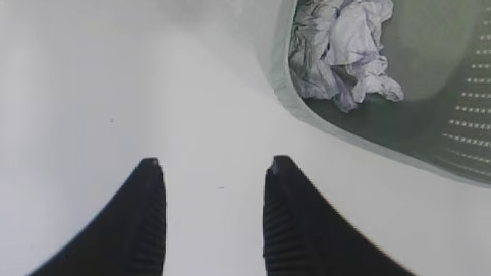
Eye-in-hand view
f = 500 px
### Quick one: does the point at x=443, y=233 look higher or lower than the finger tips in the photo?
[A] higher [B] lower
[B]

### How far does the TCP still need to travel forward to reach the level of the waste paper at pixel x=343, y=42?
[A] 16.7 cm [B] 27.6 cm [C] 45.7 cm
[A]

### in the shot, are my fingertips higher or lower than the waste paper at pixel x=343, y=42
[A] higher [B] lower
[B]

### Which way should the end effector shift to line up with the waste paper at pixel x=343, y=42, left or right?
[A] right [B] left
[A]

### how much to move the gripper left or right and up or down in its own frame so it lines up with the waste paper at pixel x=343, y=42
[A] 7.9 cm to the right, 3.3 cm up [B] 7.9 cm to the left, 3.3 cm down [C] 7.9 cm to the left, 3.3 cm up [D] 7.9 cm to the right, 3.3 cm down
[D]

